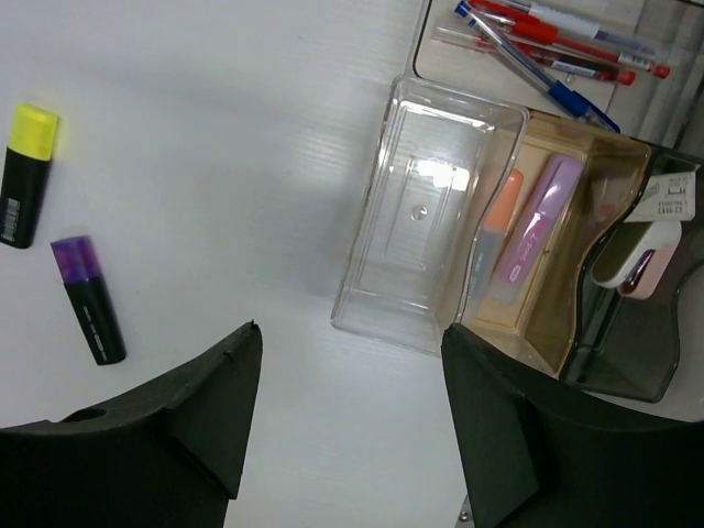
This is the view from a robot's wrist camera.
width (the pink highlighter at pixel 558,180):
0.024 m
true distance the pink highlighter at pixel 558,180 to the lilac marker at pixel 74,253:
0.358 m
object length the pink highlighter at pixel 558,180:
0.115 m
physical length of the lilac marker at pixel 74,253:
0.104 m
